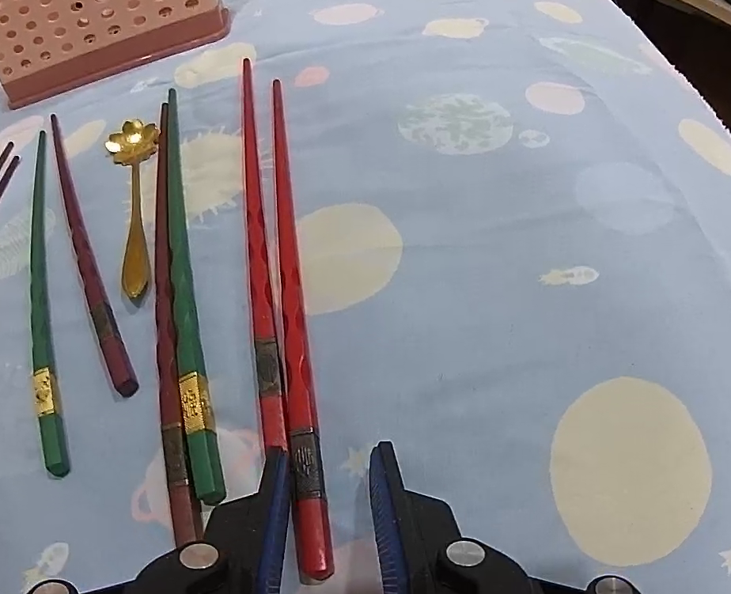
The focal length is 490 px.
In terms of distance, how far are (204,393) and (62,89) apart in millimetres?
294

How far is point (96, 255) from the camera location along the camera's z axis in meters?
0.184

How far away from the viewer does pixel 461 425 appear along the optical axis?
0.425 feet

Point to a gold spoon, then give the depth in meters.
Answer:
(134,214), 0.197 meters

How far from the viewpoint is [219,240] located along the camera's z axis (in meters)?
0.182

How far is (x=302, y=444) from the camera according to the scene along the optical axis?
12.7 centimetres

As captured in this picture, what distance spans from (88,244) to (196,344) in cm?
8.3

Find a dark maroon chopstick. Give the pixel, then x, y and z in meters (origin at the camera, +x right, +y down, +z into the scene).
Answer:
(165, 304), at (-0.070, 0.002, 0.162)

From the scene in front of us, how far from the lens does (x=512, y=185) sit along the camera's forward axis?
183mm

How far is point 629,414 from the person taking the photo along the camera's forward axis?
0.125 meters

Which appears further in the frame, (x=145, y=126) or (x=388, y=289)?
(x=145, y=126)

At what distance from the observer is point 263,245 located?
0.175m

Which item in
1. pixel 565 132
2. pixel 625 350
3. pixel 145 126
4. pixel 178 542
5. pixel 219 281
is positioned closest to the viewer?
pixel 178 542

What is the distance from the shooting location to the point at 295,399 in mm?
136

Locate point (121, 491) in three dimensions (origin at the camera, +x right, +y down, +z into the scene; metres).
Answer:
(-0.072, 0.057, 0.125)

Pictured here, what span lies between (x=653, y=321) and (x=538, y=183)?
0.071 m

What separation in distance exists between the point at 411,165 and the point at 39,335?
0.162m

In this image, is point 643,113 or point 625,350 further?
point 643,113

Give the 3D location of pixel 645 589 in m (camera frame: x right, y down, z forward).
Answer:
(0.074, 0.072, 0.095)
